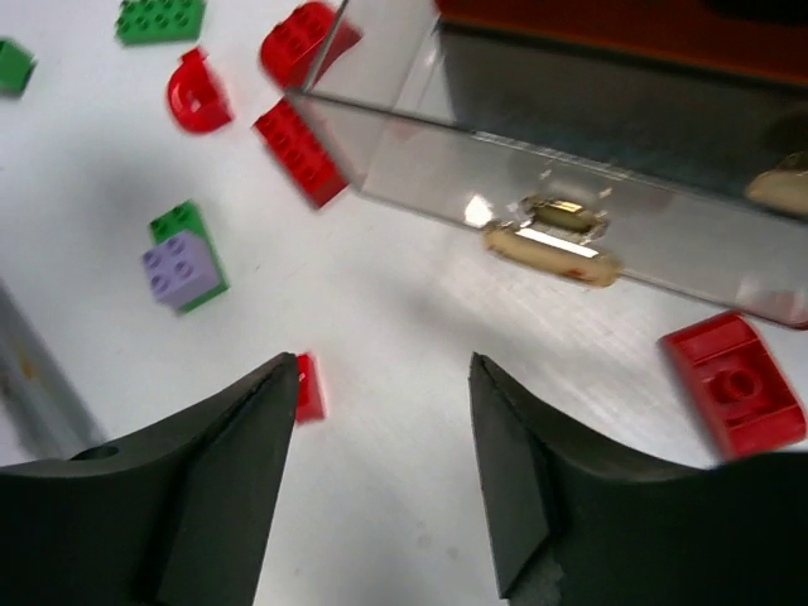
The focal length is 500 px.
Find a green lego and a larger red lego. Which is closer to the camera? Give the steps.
Green lego: pixel (147, 22), depth ≈ 34.7 cm
Larger red lego: pixel (293, 144), depth ≈ 28.8 cm
Comparison: 28.8 < 34.7
Closer to the camera: larger red lego
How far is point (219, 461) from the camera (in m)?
0.09
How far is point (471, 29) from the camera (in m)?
0.20
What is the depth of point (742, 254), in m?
0.13
